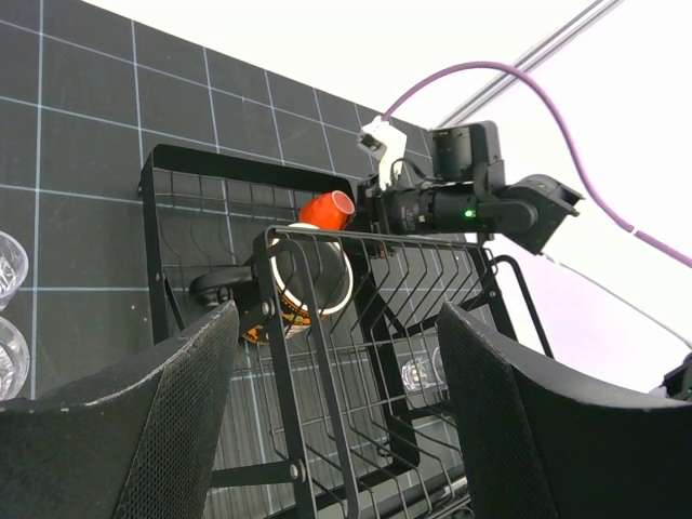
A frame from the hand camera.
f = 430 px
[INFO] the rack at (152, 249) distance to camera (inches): 17.1
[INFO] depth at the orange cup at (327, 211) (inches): 21.3
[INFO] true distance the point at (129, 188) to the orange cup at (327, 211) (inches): 9.2
